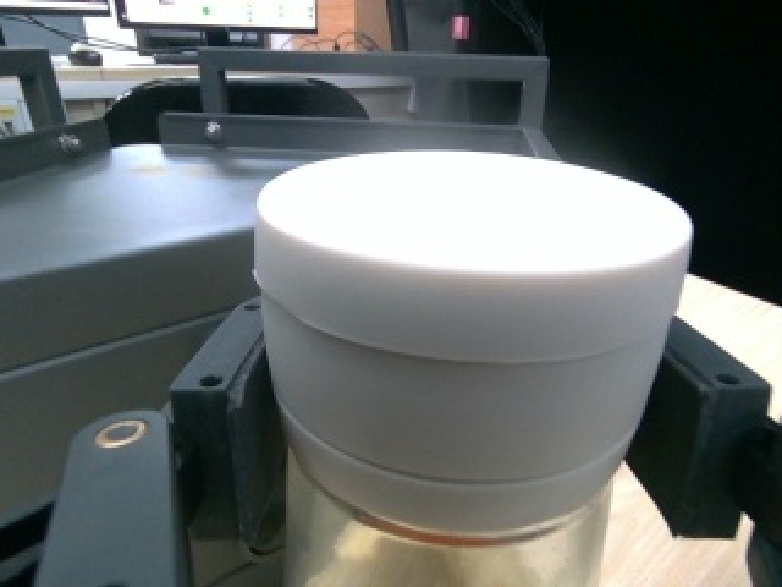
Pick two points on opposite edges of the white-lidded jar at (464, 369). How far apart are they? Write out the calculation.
Actual size ≈ 5.3 cm
Edge pixels: (272, 369), (656, 369)
Apparent size = 656 - 272 = 384 px
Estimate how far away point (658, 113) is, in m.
1.240
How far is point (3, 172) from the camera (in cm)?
21.4
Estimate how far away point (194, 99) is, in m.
0.774
